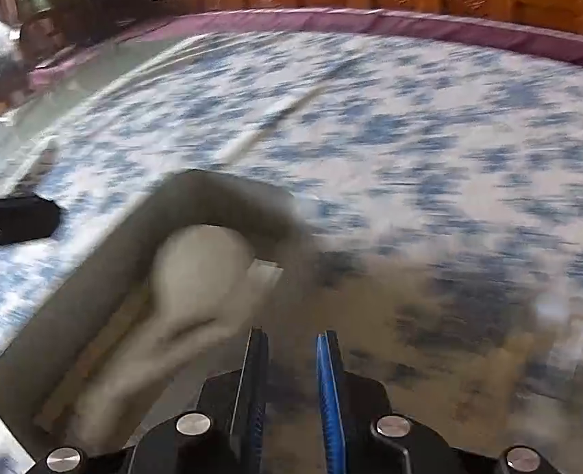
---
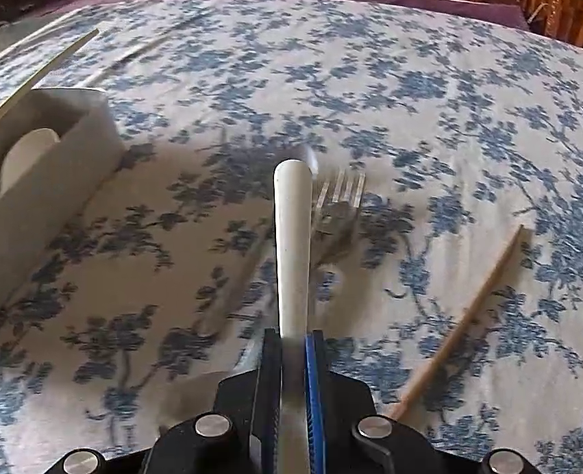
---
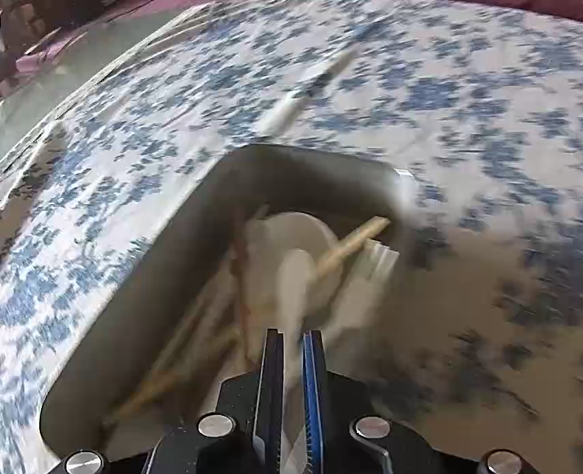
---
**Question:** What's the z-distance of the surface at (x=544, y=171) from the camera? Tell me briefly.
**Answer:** 27.0 cm.

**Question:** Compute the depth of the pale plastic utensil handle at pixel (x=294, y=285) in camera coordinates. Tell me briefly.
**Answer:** 21.8 cm from the camera.

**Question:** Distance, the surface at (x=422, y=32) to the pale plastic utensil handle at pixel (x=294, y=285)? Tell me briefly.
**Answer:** Looks like 39.1 cm.

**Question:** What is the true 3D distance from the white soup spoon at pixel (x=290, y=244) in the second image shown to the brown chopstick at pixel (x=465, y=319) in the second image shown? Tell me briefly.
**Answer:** roughly 11.2 cm

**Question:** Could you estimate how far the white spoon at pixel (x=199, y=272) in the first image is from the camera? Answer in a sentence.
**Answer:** That's 25.6 cm.

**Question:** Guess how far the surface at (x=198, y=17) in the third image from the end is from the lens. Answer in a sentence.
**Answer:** It's 139.1 cm away.

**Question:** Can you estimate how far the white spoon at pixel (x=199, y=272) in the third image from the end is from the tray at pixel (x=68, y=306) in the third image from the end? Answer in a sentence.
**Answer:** It's about 8.8 cm.

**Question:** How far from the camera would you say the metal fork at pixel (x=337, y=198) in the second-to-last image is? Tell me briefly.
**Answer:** Looks like 26.3 cm.

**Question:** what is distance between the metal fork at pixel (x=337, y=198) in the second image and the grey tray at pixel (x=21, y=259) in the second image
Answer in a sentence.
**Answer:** I get 20.3 cm.

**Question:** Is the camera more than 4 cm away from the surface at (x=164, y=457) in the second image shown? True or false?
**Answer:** true

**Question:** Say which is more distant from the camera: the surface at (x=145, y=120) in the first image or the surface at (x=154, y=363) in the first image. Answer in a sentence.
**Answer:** That's the surface at (x=145, y=120) in the first image.

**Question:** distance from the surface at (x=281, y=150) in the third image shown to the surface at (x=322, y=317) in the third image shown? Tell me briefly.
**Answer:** Straight line: 10.3 cm.

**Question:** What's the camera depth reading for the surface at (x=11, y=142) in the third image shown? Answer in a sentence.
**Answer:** The depth is 49.4 cm.

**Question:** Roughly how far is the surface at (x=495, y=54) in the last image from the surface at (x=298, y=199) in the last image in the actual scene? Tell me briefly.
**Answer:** Estimated: 30.6 cm.

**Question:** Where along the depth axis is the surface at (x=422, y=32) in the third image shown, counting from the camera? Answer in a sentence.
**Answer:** It's about 45.1 cm away.

